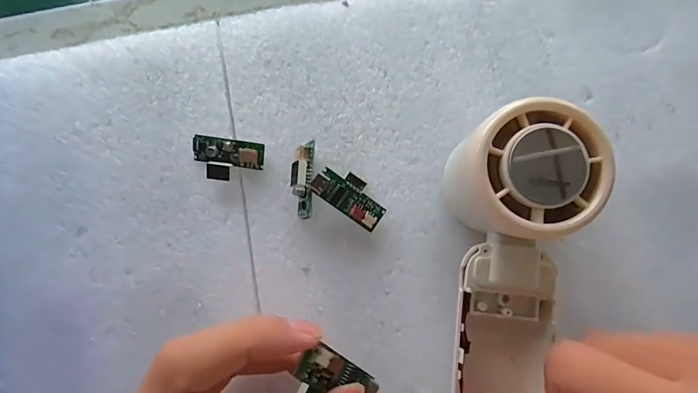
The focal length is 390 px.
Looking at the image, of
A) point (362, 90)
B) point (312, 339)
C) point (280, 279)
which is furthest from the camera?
point (362, 90)

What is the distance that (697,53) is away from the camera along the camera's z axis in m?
0.228

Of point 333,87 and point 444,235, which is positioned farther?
point 333,87

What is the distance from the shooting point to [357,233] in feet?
0.659

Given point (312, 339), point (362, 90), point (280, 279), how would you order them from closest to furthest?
point (312, 339) → point (280, 279) → point (362, 90)

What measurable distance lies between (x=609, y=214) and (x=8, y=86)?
33.8cm

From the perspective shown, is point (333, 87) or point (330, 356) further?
point (333, 87)

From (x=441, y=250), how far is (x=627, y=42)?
0.170 metres

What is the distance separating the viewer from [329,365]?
5.35 inches

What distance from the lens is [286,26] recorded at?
8.81 inches

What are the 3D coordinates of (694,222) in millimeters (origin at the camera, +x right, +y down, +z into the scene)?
(182, 13, 205)

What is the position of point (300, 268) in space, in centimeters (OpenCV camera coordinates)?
(-2.5, 3.6, 19.7)

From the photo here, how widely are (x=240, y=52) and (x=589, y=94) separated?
0.651 feet

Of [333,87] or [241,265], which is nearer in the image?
[241,265]

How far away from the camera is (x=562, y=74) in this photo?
0.728 feet

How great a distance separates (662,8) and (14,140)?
1.258 ft

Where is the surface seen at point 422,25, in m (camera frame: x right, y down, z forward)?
(0.043, -0.100, 0.228)

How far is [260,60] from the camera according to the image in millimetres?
220

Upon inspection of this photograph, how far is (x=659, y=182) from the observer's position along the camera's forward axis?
0.208 meters

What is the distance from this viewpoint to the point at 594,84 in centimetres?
22.1

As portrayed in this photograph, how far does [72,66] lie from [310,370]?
21.6 cm

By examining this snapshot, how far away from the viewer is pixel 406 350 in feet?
0.619

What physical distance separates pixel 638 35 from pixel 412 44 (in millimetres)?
135
